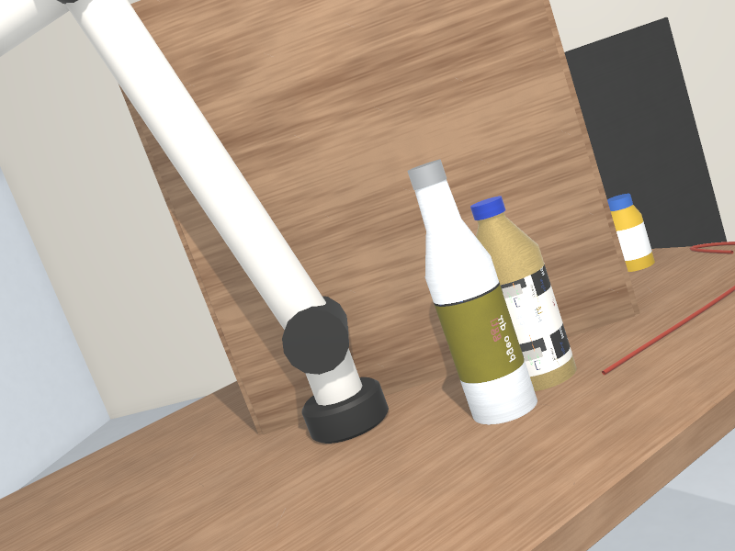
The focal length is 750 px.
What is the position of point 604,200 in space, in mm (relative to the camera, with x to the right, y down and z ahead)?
(244, -77, 772)

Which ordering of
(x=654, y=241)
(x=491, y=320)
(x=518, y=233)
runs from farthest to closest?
(x=654, y=241)
(x=518, y=233)
(x=491, y=320)

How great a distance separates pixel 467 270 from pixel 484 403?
120 millimetres

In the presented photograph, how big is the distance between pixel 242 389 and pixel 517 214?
35.3 cm

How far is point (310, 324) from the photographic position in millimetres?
716

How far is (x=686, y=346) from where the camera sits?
67.3 centimetres

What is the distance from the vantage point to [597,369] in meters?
0.691

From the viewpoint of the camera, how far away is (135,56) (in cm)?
67.9

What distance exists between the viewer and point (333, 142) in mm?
767

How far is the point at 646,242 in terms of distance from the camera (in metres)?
0.940

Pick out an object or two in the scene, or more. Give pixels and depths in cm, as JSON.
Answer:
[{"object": "bottle", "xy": [525, 295], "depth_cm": 67.3}]

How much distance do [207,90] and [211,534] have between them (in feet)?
1.404

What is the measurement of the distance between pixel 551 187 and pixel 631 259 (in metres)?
0.236

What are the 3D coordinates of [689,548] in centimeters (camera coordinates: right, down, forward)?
(75.1, 63.8, 174.9)

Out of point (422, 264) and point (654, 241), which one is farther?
point (654, 241)

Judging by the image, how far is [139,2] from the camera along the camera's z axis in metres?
0.746

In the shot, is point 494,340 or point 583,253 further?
point 583,253

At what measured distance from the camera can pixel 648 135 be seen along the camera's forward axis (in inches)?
103.42
